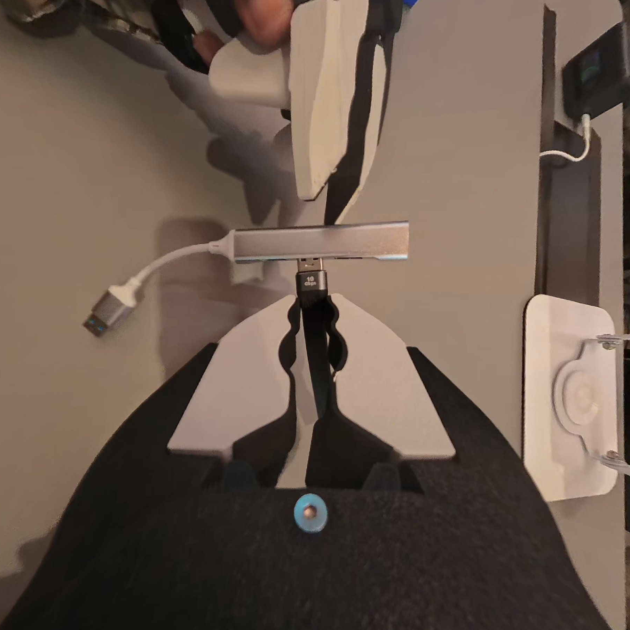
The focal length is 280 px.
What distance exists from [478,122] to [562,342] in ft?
0.893

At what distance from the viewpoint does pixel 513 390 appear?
0.304 meters

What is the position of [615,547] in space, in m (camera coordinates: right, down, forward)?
(0.366, 0.285, 0.340)

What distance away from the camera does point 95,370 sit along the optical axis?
0.177 metres

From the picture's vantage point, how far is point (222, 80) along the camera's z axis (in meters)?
0.112

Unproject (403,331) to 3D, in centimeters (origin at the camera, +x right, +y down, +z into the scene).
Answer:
(8.2, 1.6, 26.2)

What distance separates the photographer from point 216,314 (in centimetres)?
20.6

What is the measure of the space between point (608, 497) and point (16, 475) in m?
0.581

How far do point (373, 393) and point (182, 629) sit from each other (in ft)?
0.185

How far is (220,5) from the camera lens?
0.109 meters

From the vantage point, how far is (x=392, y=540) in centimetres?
4.6

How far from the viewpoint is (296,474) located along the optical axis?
0.216m

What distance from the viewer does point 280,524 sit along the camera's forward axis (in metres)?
0.047

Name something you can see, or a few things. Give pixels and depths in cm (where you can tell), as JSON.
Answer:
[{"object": "flat black USB cable", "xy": [315, 350]}, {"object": "grey table", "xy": [87, 166], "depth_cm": 18.6}, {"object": "silver plug", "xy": [109, 310], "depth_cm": 16.2}, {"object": "silver USB hub", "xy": [322, 240], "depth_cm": 13.1}]

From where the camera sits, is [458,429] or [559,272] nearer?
[458,429]

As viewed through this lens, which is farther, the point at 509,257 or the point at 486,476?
the point at 509,257

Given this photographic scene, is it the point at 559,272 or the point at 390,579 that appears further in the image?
the point at 559,272

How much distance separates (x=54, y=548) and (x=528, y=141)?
49.6 cm
